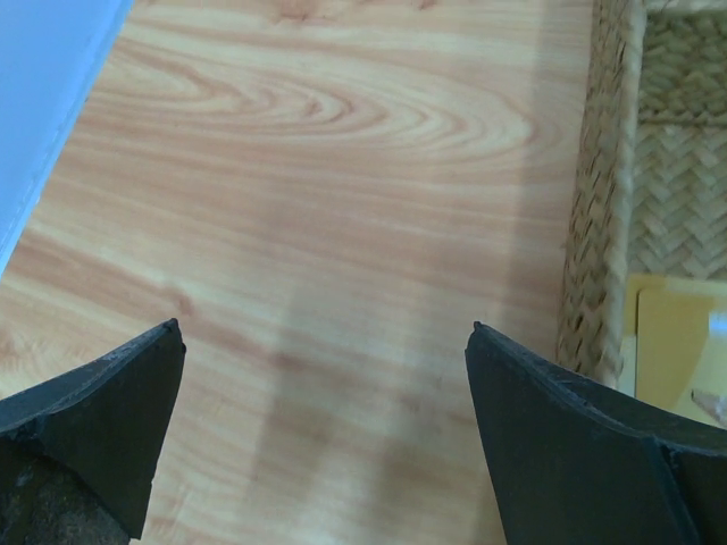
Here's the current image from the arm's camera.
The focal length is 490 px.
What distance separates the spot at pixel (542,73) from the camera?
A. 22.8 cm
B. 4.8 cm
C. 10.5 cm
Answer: A. 22.8 cm
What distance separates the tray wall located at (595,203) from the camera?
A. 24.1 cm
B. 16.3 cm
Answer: B. 16.3 cm
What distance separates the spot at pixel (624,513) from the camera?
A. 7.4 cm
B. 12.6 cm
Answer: A. 7.4 cm
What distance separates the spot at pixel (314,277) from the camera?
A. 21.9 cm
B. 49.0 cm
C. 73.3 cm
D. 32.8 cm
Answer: A. 21.9 cm
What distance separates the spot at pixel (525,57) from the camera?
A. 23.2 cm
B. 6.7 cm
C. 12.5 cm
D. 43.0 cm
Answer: A. 23.2 cm
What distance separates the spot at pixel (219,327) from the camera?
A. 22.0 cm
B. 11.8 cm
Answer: A. 22.0 cm
